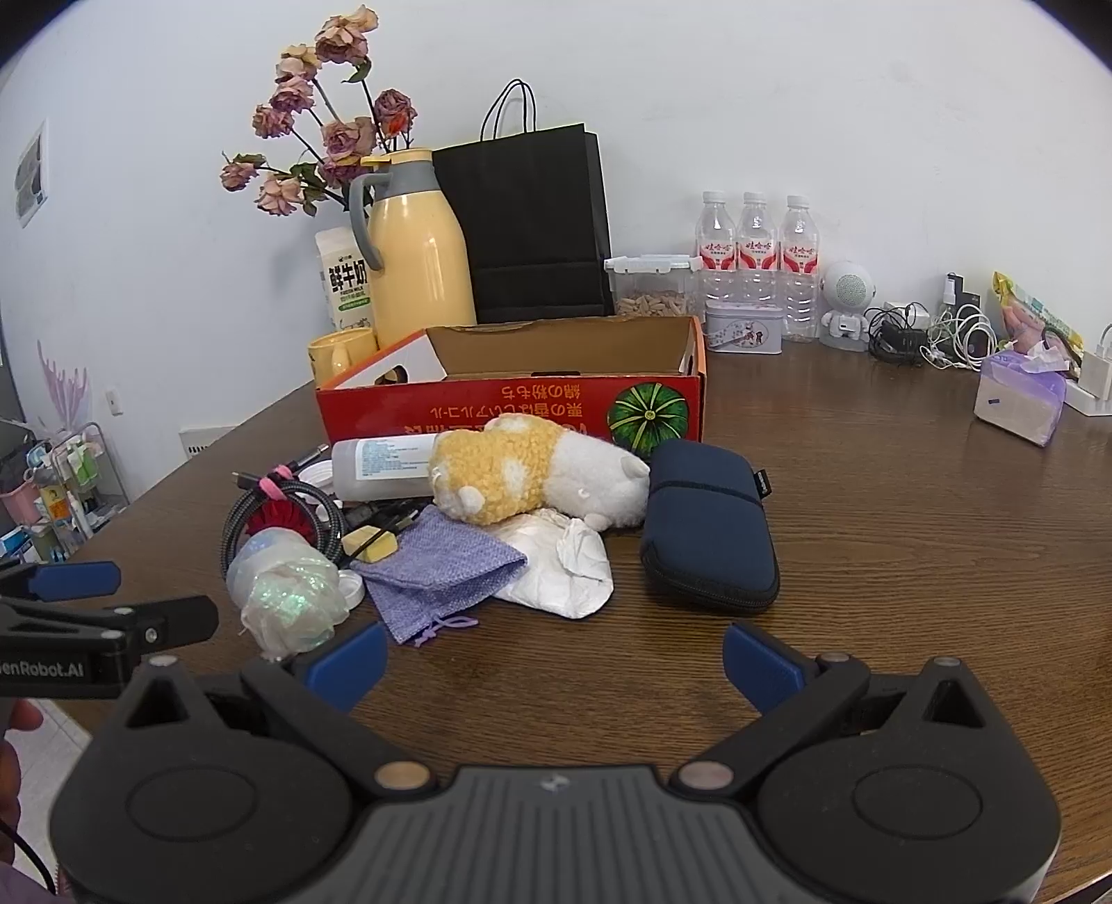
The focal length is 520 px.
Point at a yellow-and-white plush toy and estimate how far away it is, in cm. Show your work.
Location: (527, 462)
Endpoints: (429, 465), (648, 477)
Span in the image = √((648 − 429)² + (477 − 465)²) = 219 px
True span ≈ 12.5 cm
Distance from the camera = focal length × true span / span in the image = 520 × 12.5 / 219 = 29.7 cm
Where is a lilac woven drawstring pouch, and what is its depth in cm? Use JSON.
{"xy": [445, 566], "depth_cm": 25.1}
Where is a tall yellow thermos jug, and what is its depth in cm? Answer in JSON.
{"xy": [411, 240], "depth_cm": 56.1}
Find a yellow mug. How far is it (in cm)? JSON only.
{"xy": [333, 352], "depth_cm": 58.1}
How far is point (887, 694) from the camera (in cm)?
7.5
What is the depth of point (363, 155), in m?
0.57
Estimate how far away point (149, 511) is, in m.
0.42
